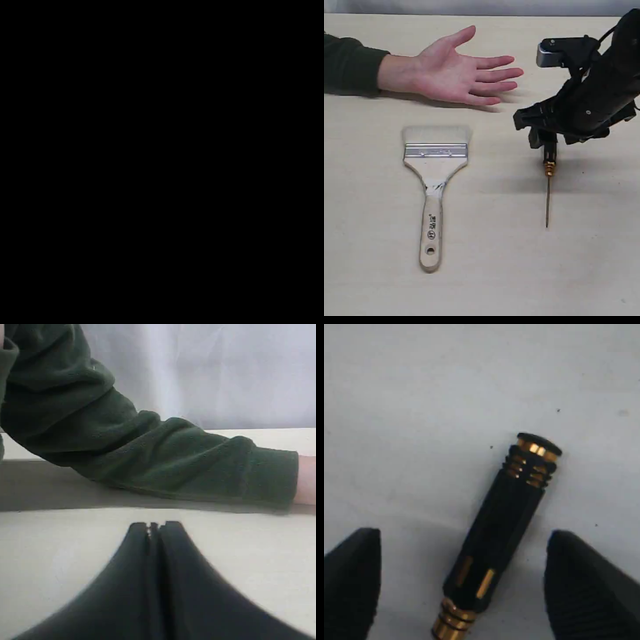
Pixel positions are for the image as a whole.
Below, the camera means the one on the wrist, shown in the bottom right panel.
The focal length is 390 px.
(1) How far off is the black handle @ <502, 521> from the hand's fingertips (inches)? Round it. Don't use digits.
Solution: one inch
